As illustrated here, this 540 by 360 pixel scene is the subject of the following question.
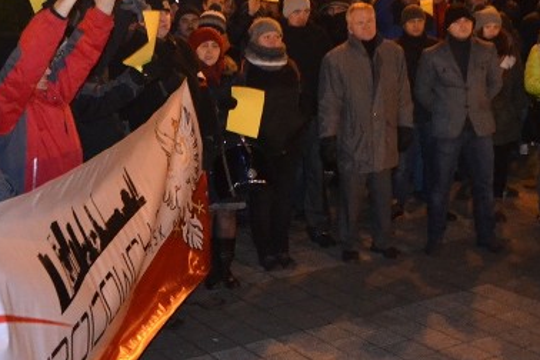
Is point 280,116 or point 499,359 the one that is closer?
point 499,359

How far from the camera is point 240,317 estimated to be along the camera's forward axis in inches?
266

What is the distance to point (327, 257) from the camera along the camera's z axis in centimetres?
808

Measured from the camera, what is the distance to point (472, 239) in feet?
28.3

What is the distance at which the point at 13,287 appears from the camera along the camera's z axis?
3.34 meters

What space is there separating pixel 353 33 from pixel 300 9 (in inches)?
37.5

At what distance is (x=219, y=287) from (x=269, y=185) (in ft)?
3.02

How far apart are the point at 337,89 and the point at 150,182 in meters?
2.70

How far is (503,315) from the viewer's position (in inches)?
267

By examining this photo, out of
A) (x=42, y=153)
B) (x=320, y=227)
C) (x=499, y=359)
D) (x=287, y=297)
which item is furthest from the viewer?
(x=320, y=227)

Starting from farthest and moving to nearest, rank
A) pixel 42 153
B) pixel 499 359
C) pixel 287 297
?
1. pixel 287 297
2. pixel 499 359
3. pixel 42 153

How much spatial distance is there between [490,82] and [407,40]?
1.17m

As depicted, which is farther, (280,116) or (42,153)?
(280,116)

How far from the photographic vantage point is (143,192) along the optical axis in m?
5.36

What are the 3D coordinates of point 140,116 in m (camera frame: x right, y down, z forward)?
(-0.94, -0.46, 7.00)

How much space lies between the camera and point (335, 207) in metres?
9.81

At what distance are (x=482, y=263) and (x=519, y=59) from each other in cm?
291

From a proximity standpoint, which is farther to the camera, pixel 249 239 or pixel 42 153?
pixel 249 239

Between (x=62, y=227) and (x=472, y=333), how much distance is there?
329cm

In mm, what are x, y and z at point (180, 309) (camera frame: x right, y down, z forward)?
(-633, 910, 6912)

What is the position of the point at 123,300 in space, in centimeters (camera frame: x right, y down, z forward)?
(-74, 61, 490)

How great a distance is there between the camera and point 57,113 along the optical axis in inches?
205

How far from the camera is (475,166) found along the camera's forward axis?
8231mm
